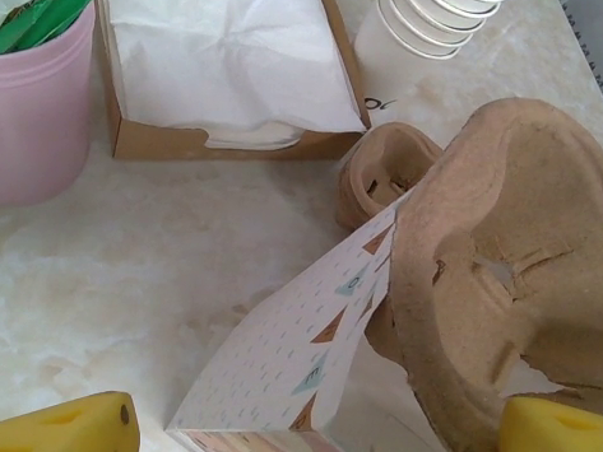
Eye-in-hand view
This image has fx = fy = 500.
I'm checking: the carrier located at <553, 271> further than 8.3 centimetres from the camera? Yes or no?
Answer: yes
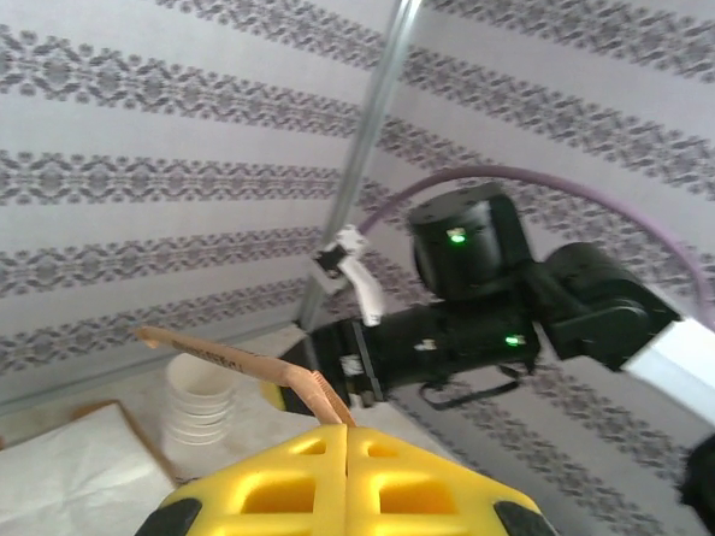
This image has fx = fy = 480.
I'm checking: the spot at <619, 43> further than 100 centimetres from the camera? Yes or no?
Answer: no
